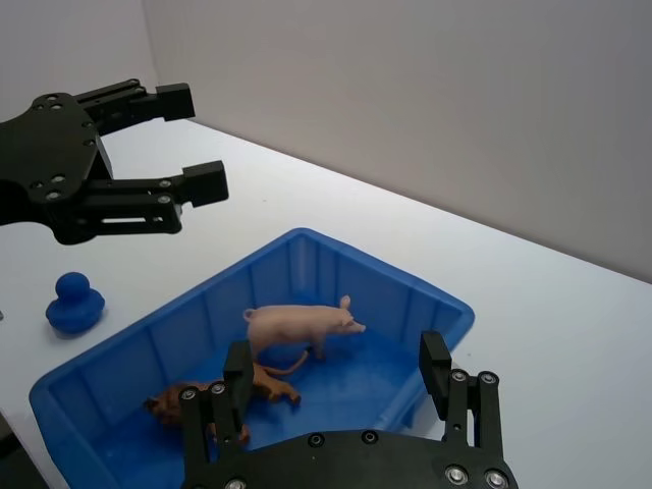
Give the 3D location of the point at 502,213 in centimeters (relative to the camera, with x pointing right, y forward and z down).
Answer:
(22.1, 49.5, -3.9)

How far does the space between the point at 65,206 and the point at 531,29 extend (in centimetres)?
43.5

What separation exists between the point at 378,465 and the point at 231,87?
708 millimetres

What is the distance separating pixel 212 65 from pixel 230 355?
2.213ft

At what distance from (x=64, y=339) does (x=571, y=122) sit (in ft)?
1.727

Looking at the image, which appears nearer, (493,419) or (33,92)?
(493,419)

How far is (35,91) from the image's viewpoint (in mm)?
676

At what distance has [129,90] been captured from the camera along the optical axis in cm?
22.2

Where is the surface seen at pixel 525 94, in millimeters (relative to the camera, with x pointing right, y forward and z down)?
(213, 421, -160)

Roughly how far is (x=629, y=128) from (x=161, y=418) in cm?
47.1

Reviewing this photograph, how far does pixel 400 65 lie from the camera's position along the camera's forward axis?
492mm

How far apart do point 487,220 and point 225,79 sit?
500 millimetres

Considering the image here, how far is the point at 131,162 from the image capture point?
0.646 metres

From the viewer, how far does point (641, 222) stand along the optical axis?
15.82 inches

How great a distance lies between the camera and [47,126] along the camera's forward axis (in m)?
0.188

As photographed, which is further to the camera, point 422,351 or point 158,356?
point 158,356

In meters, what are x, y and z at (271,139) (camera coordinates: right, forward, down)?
(-0.091, 0.696, -0.184)

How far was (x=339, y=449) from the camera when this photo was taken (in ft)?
0.352

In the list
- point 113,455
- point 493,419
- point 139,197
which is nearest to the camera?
point 493,419

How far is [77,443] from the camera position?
0.206m

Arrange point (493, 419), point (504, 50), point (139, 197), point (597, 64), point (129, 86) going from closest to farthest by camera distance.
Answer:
point (493, 419)
point (139, 197)
point (129, 86)
point (597, 64)
point (504, 50)

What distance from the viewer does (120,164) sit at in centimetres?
63.9
